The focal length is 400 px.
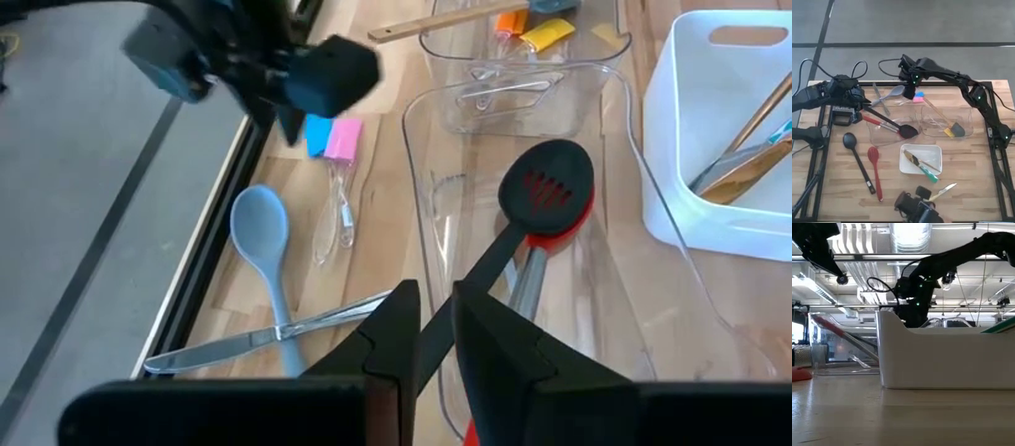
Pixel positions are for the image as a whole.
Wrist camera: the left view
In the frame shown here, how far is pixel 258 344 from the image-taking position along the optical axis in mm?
325

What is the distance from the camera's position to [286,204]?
0.41 metres

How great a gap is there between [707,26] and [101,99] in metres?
2.29

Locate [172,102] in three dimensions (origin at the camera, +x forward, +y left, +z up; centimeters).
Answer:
(177.4, 101.3, 55.0)

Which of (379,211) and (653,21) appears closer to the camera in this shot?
(379,211)

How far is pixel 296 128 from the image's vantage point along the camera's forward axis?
13.25 inches

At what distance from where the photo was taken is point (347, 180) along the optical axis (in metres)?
0.41

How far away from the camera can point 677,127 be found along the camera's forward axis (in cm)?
29.3

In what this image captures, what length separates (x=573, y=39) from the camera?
452 millimetres

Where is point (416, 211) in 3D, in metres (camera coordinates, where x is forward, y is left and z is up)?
(0.386, -0.016, 0.014)

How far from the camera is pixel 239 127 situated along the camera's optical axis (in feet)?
1.49

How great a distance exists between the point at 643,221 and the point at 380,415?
0.38 meters

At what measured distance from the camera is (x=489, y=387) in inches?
2.96

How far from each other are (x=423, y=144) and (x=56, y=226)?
1.79 meters

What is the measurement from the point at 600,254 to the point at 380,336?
0.32 meters

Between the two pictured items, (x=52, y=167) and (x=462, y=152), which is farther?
(x=52, y=167)

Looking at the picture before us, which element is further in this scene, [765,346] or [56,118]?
[56,118]
